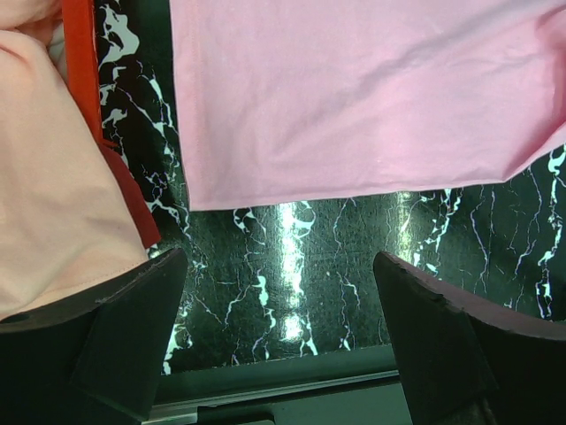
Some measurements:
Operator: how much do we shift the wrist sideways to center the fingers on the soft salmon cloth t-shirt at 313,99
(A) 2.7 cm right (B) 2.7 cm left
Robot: A
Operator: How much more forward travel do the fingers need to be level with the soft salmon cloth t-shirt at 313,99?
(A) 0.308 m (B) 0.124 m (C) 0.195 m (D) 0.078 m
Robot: C
